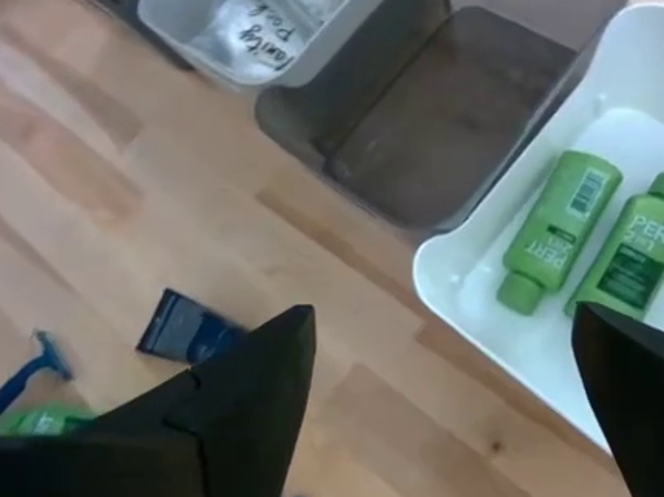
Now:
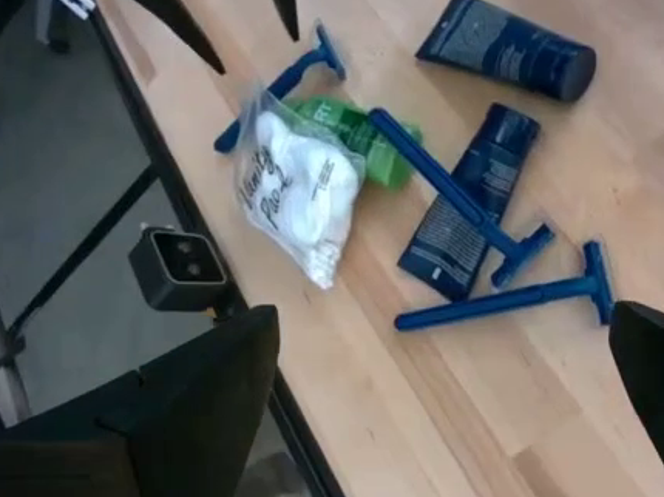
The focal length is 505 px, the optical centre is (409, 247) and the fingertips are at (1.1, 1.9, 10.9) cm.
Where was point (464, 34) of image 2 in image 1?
[171, 329]
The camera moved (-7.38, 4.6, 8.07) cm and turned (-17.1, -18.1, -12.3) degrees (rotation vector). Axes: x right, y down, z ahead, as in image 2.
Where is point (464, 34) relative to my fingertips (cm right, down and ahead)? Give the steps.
Same point in image 1: (171, 329)
Lens distortion: small
Corrected for the turn = (171, 329) rotated by (17.1, 18.1, 12.3) degrees = (349, 144)
Disparity in x = 349 − 464 = -115 px
Pixels from centre = 349 − 409 = -60 px
Depth = (focal length × move right − pixels from centre × move ahead) / disparity = (505 × (-7.38) − (-60) × 8.07) / (-115) = (-3726.9 − (-484.2)) / (-115) = -3242.7 / (-115) = 28.2 cm
Right of the camera = (x − centre x) × depth / focal length = (464 − 409) × 28.2 / 505 = 3.1 cm
Down from the camera = (y − centre y) × depth / focal length = (34 − 247) × 28.2 / 505 = -11.9 cm
Offset = (right, down, depth) − fingertips = (3.1, -11.9, 28.2) − (1.1, 1.9, 10.9) = (2.0, -13.8, 17.3) cm
Between the fingers? no
